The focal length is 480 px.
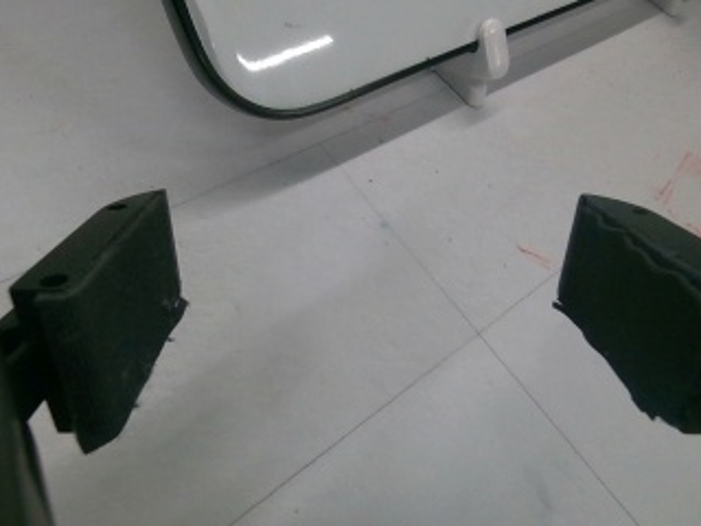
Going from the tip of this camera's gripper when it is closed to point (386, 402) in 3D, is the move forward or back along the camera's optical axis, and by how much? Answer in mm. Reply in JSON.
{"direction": "forward", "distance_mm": 35}

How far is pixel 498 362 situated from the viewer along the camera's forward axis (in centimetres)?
15.6

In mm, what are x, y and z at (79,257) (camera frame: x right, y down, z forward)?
(-41, -1, 71)

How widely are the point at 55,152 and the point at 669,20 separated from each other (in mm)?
330

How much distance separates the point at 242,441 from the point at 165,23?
0.177 metres

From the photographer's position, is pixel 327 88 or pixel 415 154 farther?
pixel 415 154

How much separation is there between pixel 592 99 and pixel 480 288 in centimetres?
13.0

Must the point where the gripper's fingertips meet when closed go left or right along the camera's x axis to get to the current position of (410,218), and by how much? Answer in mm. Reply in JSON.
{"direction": "right", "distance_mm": 20}

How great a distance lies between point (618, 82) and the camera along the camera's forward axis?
243 mm

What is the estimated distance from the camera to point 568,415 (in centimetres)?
15.1

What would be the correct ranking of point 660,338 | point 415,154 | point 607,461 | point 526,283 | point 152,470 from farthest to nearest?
point 415,154
point 526,283
point 607,461
point 152,470
point 660,338

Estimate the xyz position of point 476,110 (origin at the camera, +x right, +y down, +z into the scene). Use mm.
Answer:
(56, -68, 212)

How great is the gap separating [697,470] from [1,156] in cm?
25.0

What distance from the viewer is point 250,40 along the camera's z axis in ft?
0.459

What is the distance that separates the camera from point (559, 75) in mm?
236

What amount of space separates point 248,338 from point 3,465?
0.099m

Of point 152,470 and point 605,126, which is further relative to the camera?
point 605,126

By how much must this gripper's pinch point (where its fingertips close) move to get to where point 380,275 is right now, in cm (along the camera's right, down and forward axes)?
(0.7, 0.9, 5.6)

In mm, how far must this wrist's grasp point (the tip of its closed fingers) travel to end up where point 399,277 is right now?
59

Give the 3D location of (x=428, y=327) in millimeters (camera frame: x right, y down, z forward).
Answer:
(26, 21, 157)

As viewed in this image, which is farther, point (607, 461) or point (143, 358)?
point (607, 461)

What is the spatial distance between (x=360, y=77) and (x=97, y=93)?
0.101 meters

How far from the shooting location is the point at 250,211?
166mm

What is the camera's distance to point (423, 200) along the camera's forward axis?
0.599ft

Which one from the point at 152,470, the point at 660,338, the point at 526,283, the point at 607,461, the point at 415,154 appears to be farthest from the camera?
the point at 415,154

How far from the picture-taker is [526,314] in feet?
0.547

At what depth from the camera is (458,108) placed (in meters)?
0.212
